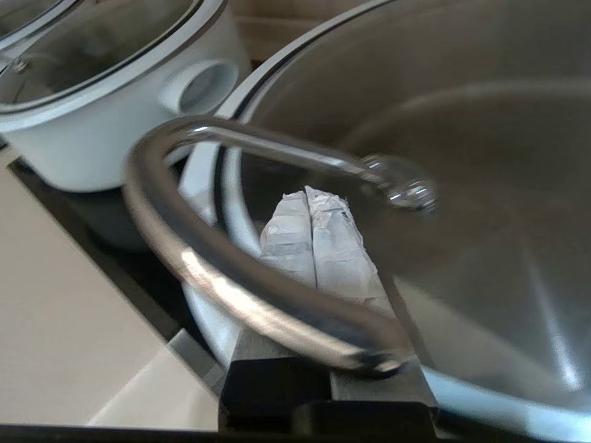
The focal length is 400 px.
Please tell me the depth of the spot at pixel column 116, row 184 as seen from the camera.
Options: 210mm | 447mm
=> 447mm
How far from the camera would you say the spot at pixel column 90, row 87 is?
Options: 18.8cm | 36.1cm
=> 36.1cm
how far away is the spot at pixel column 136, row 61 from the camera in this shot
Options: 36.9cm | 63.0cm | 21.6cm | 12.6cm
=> 36.9cm
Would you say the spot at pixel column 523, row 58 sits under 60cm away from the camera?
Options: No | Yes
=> Yes
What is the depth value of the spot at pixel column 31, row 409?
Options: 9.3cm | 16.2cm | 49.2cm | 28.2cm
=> 28.2cm
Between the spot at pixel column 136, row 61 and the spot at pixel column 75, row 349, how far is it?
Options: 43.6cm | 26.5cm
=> 26.5cm
